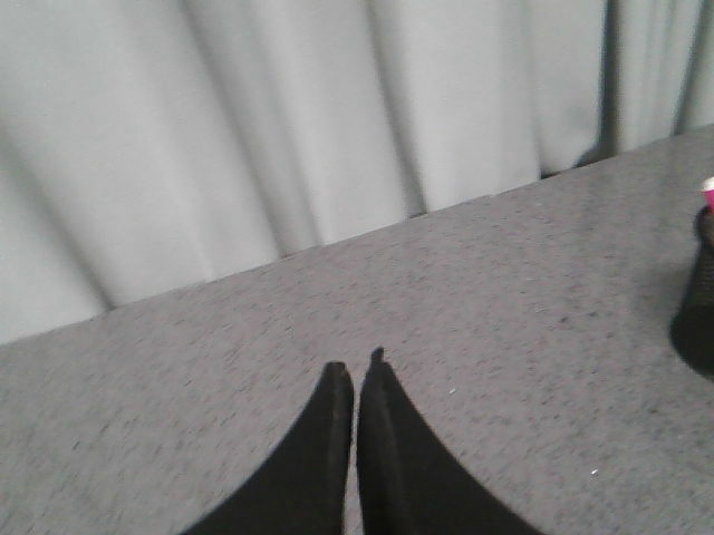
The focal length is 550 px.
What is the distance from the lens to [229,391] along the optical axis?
1.284ft

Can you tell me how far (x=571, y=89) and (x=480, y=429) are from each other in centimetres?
37.7

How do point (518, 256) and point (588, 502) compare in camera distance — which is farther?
point (518, 256)

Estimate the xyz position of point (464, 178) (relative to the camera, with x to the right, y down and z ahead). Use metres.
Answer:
(0.104, -0.065, 0.536)

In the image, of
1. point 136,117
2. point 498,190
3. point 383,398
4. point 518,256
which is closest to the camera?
point 383,398

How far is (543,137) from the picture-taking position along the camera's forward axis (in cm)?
59.3

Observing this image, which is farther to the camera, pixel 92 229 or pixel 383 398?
pixel 92 229

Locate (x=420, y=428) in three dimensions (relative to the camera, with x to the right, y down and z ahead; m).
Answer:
(0.010, 0.028, 0.085)

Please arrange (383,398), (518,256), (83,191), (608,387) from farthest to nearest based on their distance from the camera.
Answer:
(518,256) > (83,191) > (608,387) > (383,398)

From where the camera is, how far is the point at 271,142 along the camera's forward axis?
462 millimetres

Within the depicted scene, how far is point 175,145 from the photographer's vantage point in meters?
0.40

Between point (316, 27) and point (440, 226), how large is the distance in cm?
21.6

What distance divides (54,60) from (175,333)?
0.22m

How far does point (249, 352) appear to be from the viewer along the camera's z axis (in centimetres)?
41.8

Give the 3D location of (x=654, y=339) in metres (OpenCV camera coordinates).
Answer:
(0.208, 0.066, 0.390)

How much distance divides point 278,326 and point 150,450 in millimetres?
126

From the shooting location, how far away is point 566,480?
31.5 cm

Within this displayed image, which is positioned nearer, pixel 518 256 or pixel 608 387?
pixel 608 387

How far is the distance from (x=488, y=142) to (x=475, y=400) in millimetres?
254

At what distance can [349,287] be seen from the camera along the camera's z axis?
18.39 inches

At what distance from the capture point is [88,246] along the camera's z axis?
1.536 feet

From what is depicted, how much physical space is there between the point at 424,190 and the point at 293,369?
228mm

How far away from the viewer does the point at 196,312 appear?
46.1 centimetres
